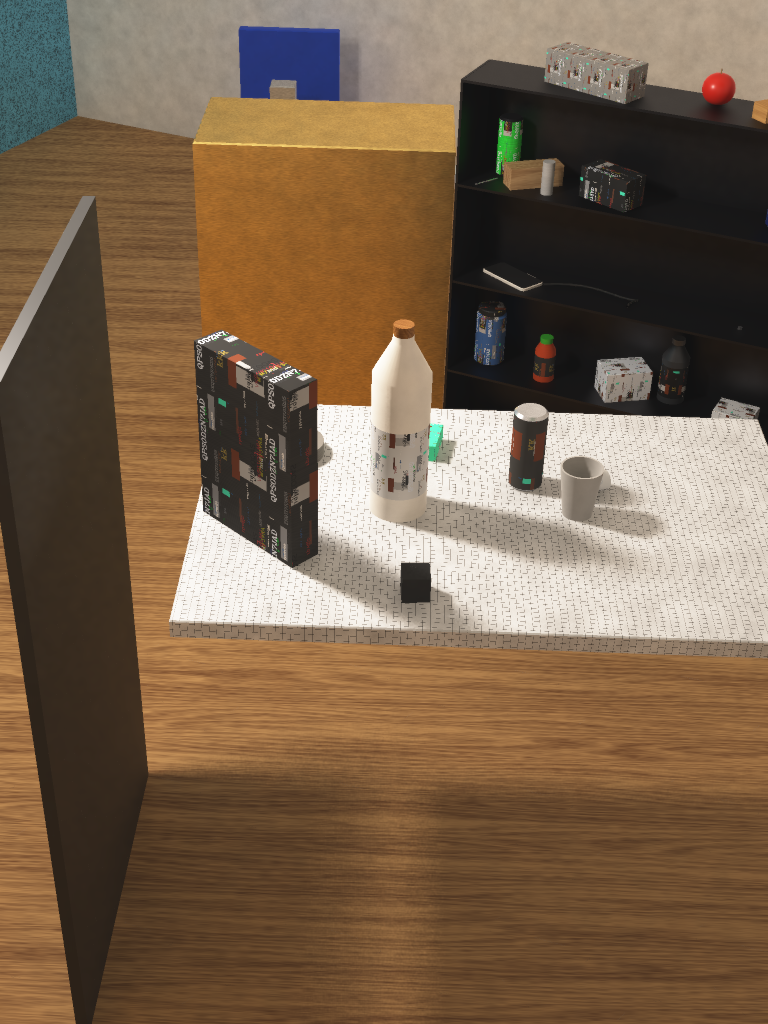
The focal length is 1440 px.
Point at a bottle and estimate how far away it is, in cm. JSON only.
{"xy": [400, 429], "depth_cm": 208.9}
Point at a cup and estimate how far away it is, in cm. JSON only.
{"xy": [580, 486], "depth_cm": 215.0}
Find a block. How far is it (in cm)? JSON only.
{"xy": [415, 583], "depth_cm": 199.7}
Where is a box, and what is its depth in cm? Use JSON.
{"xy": [258, 446], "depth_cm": 201.5}
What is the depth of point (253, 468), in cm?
204.6
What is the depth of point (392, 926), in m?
2.68
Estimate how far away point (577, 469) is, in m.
2.20
